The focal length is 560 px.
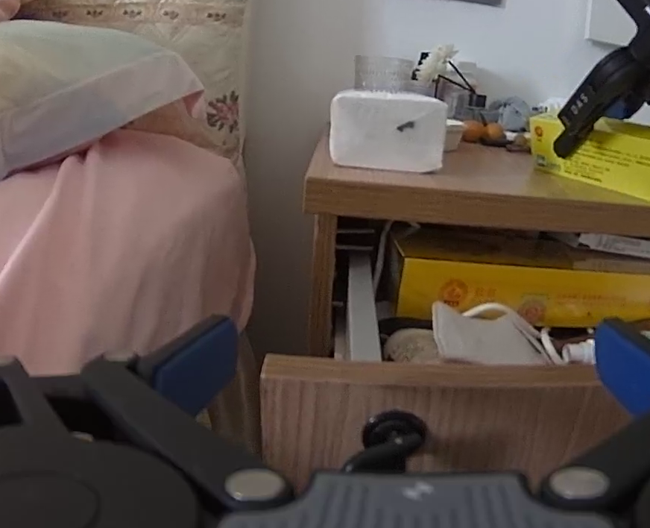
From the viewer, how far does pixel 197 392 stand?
11.9 centimetres

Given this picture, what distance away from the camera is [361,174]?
1.293 feet

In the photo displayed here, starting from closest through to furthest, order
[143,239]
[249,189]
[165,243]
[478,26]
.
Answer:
[143,239] → [165,243] → [478,26] → [249,189]

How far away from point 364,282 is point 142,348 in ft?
0.550

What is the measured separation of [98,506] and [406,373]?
5.72 inches

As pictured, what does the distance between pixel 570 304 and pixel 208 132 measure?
480 mm

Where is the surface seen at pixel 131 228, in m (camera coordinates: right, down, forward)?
(-0.135, -0.021, 0.366)

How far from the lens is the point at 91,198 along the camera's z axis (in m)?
0.352

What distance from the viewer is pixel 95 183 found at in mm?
374

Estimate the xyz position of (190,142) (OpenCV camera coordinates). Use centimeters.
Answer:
(-17.4, -15.0, 67.7)

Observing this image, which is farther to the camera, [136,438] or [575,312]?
[575,312]

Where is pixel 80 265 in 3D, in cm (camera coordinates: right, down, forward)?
(-14.0, 0.4, 29.2)

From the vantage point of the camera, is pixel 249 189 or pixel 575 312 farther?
pixel 249 189

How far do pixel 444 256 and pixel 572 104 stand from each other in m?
0.151

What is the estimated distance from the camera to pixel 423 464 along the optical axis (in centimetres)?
20.0

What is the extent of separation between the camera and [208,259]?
0.494 metres

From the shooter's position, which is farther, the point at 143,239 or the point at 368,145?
the point at 368,145

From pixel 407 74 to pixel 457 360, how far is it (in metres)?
0.454

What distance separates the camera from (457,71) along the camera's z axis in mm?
714

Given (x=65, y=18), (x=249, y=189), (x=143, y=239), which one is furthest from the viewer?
(x=249, y=189)

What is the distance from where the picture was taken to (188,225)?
45.0cm

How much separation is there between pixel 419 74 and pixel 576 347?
0.460 metres

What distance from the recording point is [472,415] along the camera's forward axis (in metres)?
0.191
